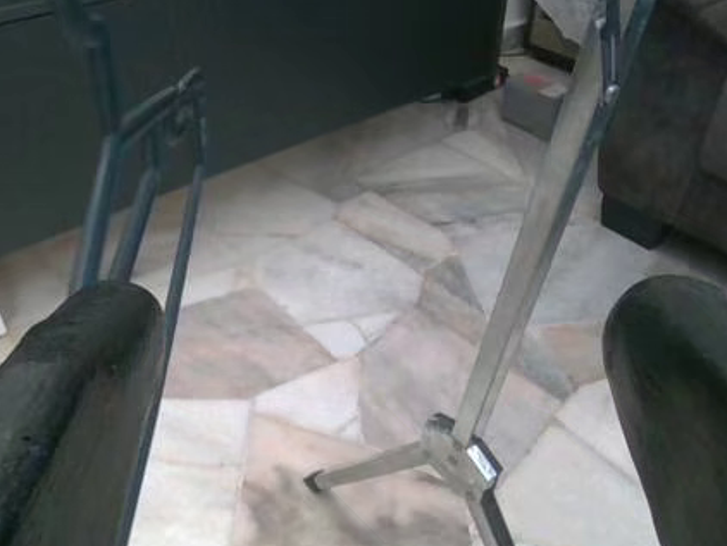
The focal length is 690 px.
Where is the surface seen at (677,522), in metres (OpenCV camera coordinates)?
(0.037, 0.030, 0.081)

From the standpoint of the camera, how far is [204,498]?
896mm

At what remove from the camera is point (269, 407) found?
102.2 centimetres

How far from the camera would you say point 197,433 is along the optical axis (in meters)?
0.980

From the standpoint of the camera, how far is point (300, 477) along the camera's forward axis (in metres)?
0.926

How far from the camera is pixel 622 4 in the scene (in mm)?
338

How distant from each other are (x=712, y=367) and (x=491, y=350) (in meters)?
0.449

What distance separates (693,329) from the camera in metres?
0.085

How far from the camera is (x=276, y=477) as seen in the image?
0.925 metres

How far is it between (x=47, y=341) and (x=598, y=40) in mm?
328

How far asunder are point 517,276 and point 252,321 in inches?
30.08

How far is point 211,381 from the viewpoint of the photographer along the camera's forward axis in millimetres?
1059

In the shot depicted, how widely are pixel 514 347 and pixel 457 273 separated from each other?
771 mm

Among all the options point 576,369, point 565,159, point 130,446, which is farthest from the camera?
point 576,369

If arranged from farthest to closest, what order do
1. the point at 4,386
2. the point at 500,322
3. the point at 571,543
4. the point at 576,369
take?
the point at 576,369
the point at 571,543
the point at 500,322
the point at 4,386

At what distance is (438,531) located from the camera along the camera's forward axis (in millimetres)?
871

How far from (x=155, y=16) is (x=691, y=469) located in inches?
38.15

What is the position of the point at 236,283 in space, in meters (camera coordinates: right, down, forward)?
(-0.231, 0.021, 1.245)

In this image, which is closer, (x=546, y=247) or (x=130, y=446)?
(x=130, y=446)

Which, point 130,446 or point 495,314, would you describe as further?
point 495,314

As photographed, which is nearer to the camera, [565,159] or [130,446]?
[130,446]

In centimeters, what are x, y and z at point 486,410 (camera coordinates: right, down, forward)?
(10.2, 11.5, 57.2)

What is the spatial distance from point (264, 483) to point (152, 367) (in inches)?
34.24
